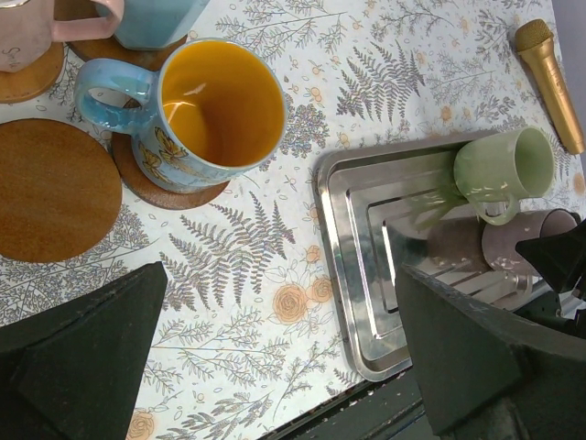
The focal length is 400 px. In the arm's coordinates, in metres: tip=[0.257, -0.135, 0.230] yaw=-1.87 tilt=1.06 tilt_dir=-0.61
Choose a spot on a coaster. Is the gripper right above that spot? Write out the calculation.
Coaster: at (37, 190)
Where the gripper would land: (159, 268)
Error right in the picture ≈ -0.093 m
Error up in the picture ≈ 0.058 m
Picture right, in the arm's axes = (cos(yaw), sin(yaw)) = (cos(-1.87), sin(-1.87)) = (-0.295, -0.956)
Picture up, in the arm's axes = (-sin(yaw), cos(yaw)) = (0.956, -0.295)
Move = error right × picture right + error up × picture up = -0.093 × (-0.295, -0.956) + 0.058 × (0.956, -0.295) = (0.083, 0.072) m
New position = tip + move = (0.257, -0.135) + (0.083, 0.072) = (0.340, -0.063) m
Length of the move = √(0.083² + 0.072²) = 0.110 m
Lined up (within 0.02 m)? 0.110 ≥ 0.02, so no
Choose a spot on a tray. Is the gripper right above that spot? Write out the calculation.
Tray: at (385, 185)
Where the gripper would land: (159, 268)
Error right in the picture ≈ 0.258 m
Error up in the picture ≈ 0.099 m
Picture right, in the arm's axes = (cos(yaw), sin(yaw)) = (cos(-1.87), sin(-1.87)) = (-0.295, -0.956)
Picture up, in the arm's axes = (-sin(yaw), cos(yaw)) = (0.956, -0.295)
Move = error right × picture right + error up × picture up = 0.258 × (-0.295, -0.956) + 0.099 × (0.956, -0.295) = (0.019, -0.276) m
New position = tip + move = (0.257, -0.135) + (0.019, -0.276) = (0.276, -0.411) m
Length of the move = √(0.019² + (-0.276)²) = 0.277 m
Lined up (within 0.02 m)? 0.277 ≥ 0.02, so no
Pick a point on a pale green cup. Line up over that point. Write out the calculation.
Pale green cup: at (504, 164)
Where the gripper would land: (159, 268)
Error right in the picture ≈ 0.373 m
Error up in the picture ≈ 0.123 m
Picture right, in the arm's axes = (cos(yaw), sin(yaw)) = (cos(-1.87), sin(-1.87)) = (-0.295, -0.956)
Picture up, in the arm's axes = (-sin(yaw), cos(yaw)) = (0.956, -0.295)
Move = error right × picture right + error up × picture up = 0.373 × (-0.295, -0.956) + 0.123 × (0.956, -0.295) = (0.008, -0.393) m
New position = tip + move = (0.257, -0.135) + (0.008, -0.393) = (0.265, -0.528) m
Length of the move = √(0.008² + (-0.393)²) = 0.393 m
Lined up before the move (within 0.02 m)? 0.393 ≥ 0.02, so no
